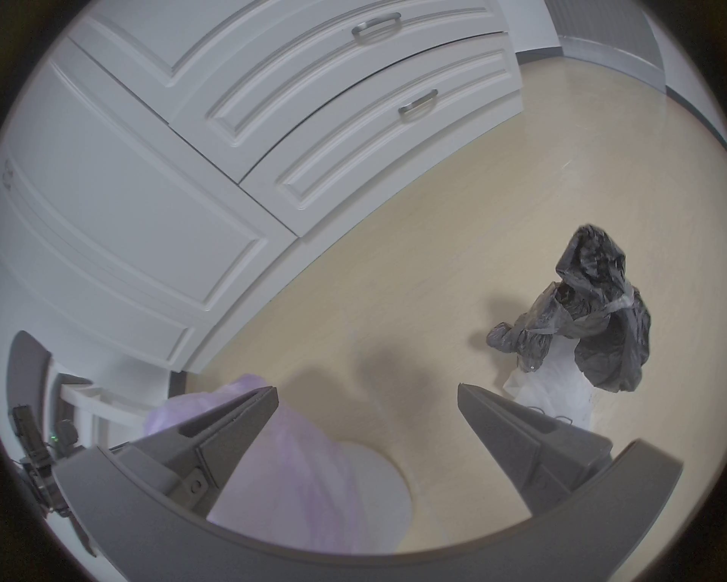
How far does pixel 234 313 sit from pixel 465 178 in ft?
2.35

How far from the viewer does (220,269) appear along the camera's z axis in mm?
417

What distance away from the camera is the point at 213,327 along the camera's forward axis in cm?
53.3

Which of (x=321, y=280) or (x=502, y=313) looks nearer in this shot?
(x=502, y=313)

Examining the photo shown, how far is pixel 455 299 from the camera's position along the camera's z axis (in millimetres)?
279

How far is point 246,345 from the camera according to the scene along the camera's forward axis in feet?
1.73

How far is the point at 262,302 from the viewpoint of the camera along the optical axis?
0.55 metres

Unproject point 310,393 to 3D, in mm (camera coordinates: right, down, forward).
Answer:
(-101, 193, 339)

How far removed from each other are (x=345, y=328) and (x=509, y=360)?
270 mm

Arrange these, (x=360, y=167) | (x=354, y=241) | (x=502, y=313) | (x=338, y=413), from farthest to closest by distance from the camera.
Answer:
1. (x=354, y=241)
2. (x=360, y=167)
3. (x=338, y=413)
4. (x=502, y=313)

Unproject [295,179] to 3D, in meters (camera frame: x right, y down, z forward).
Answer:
(-0.136, -0.226, 0.349)

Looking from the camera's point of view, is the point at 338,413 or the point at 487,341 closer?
the point at 487,341

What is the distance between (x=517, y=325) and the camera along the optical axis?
0.512 ft

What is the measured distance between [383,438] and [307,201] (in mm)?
455

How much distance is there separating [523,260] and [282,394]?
505 mm

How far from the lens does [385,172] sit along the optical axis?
16.10 inches

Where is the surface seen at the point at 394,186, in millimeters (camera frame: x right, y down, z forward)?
(75, -257, 442)

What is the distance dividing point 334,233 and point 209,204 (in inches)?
11.48

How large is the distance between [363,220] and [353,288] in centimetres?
19.0

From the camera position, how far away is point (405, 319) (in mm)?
308

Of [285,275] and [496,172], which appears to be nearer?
[496,172]

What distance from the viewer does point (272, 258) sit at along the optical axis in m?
0.45

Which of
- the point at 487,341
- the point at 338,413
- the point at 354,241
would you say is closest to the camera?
the point at 487,341
